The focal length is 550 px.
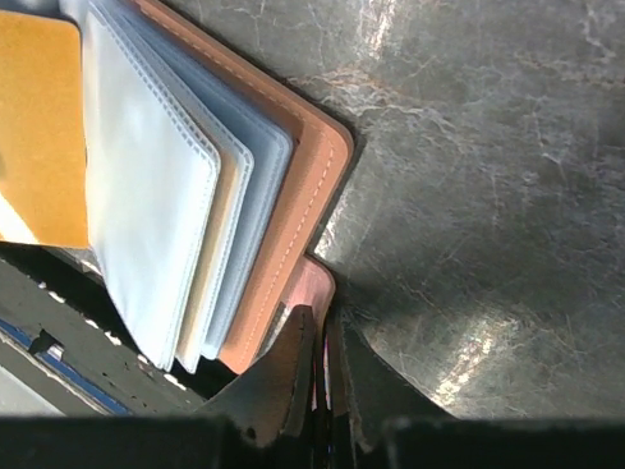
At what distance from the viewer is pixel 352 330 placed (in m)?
0.120

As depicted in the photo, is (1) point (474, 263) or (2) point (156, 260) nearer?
(1) point (474, 263)

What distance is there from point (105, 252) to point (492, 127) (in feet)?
0.405

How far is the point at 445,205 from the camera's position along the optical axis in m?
0.114

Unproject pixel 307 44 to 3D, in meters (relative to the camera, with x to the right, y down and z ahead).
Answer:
(-0.001, -0.038, 0.112)

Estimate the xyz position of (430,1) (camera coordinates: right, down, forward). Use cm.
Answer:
(2.0, -4.0, 9.5)

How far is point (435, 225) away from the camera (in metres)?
0.118

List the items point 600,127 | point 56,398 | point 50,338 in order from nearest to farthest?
point 600,127 → point 50,338 → point 56,398

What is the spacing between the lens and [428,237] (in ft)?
0.396

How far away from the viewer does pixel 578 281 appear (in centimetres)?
10.7

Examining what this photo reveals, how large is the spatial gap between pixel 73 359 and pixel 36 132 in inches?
6.04

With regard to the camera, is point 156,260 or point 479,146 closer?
point 479,146

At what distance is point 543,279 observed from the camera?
111 millimetres

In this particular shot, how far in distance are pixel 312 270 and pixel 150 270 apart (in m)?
0.046

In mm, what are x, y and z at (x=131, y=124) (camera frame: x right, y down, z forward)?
(-43, -26, 133)

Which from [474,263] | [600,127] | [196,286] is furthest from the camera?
[196,286]

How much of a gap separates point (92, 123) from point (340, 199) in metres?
0.071

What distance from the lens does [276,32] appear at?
11.4 cm

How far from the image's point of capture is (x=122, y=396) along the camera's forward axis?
0.874ft

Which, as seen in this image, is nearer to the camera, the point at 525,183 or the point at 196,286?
the point at 525,183

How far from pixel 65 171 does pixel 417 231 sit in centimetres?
10.8

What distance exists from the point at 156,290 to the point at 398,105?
0.087 meters

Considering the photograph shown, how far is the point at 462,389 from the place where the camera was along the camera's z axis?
14.1cm
